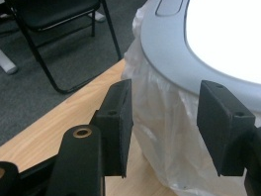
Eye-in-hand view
Q: Could you check if pixel (124, 27) is closer to the camera than 0.8 meters? Reply YES or NO.
A: NO
Q: Out of pixel (173, 172) and the bag located at (159, 91), which one is the farther away?
A: pixel (173, 172)
Q: Depth of pixel (103, 15) from the viewer? A rough figure will do.
A: 1.74 meters
Q: Quick one: depth of pixel (238, 157)? A rough figure will do.
A: 0.07 meters
Q: How far into the scene is pixel (234, 89), counting from the camera? A rough figure will do.
A: 0.12 meters
Q: Would you say pixel (66, 102) lies more than 0.2 meters from where the camera is? Reply YES or NO.
A: YES
Q: how far apart the bag located at (159, 91) and pixel (234, 89)
A rough figure will do.
A: 0.06 meters
Q: So how far away from us is pixel (202, 35) in this picture? A rough figure will do.
A: 0.15 meters
